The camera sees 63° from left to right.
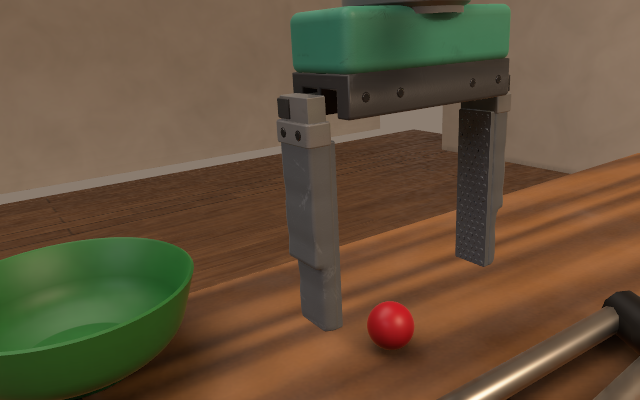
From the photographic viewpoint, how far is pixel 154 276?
0.374 meters

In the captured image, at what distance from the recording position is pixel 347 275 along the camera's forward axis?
17.07 inches

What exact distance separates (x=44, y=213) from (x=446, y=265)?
10.927ft

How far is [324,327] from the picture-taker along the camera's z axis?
0.871 ft

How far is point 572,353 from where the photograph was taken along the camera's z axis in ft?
0.964

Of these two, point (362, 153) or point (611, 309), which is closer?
point (611, 309)

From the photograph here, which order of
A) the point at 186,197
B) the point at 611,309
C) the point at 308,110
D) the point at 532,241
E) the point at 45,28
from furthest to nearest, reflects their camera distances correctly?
1. the point at 45,28
2. the point at 186,197
3. the point at 532,241
4. the point at 611,309
5. the point at 308,110

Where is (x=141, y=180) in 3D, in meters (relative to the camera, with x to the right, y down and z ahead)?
(-1.337, -0.146, 3.922)

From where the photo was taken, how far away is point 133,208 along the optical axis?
3253 millimetres

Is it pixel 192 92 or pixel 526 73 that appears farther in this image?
pixel 192 92

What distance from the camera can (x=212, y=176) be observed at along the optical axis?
394.0 cm

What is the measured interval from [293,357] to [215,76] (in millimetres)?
4356

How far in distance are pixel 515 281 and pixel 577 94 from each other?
343.2 cm

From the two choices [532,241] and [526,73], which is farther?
[526,73]

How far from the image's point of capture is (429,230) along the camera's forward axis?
0.524m

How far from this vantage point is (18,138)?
371.1cm

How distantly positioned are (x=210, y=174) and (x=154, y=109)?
754 millimetres

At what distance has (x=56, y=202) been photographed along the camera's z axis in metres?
3.460

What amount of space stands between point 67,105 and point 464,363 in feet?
13.470

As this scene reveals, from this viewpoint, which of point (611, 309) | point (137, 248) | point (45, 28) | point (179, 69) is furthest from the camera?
point (179, 69)

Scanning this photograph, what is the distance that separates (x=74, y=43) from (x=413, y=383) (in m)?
4.122

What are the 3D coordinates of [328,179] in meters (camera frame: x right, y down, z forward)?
(0.004, -0.010, 0.244)

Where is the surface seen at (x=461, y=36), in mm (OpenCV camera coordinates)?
(70, -80, 257)
